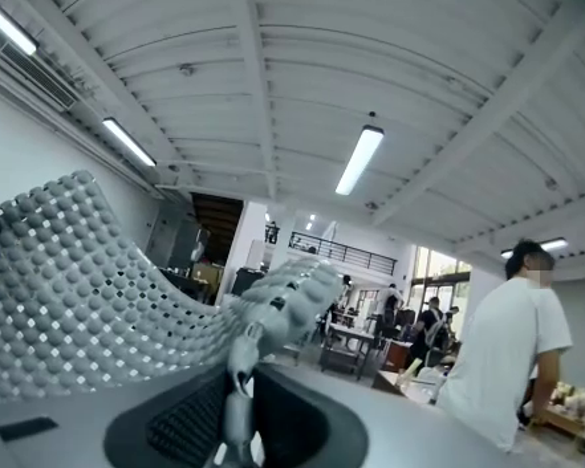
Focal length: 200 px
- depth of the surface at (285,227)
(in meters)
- It's 3.549 m away.
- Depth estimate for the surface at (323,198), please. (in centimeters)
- The camera is 364.5 cm from the surface at (323,198).
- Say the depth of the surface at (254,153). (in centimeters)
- 276.0 cm, roughly.
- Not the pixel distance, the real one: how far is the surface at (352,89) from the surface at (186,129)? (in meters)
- Approximately 2.095 m.
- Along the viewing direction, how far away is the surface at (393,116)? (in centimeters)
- Close to 171.7 cm.
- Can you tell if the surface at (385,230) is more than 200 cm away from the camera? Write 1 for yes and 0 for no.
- 1
